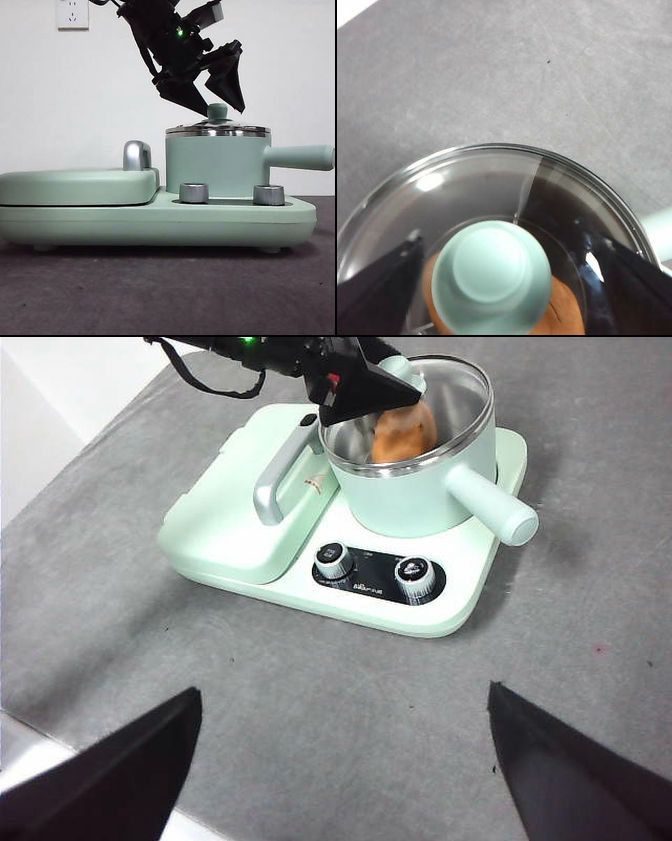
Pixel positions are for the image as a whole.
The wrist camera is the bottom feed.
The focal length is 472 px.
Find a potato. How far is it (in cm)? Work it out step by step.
Pixel: (401, 434)
Edge pixels: (371, 444), (436, 422)
Size in pixels = √((436 − 371)² + (444 − 422)²) = 69 px
Physical size ≈ 6.5 cm
Depth = focal length × physical size / size in pixels = 472 × 6.5 / 69 = 44.5 cm
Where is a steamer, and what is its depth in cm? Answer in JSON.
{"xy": [405, 489], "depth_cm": 40.3}
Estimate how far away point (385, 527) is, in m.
0.453
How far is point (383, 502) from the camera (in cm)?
42.3
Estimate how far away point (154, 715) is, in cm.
10.3
